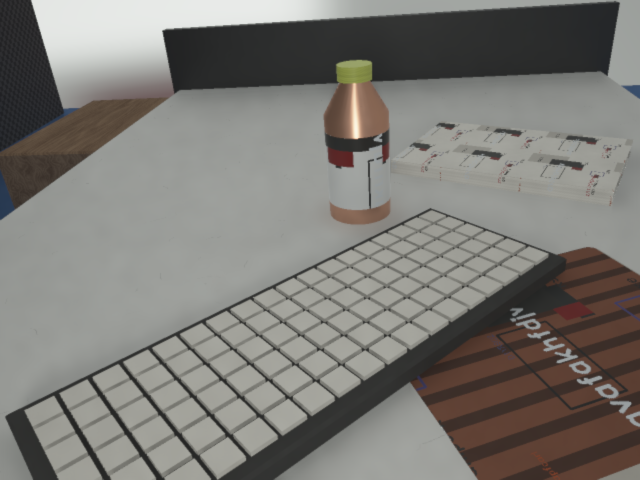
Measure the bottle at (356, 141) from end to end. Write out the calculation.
True span: about 14.3 cm
Endpoints: (353, 60), (361, 224)
Apparent span = sqrt((361 - 353)^2 + (224 - 60)^2) = 164 px
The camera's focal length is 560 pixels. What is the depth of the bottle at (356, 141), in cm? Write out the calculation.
Depth = focal length * true span / apparent span = 560 * 14.3 / 164 = 48.8 cm
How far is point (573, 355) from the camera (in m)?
0.34
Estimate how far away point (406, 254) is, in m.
0.43
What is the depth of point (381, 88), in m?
0.95
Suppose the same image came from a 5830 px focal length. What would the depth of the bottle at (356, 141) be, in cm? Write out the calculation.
Depth = focal length * true span / apparent span = 5830 * 14.3 / 164 = 508.3 cm
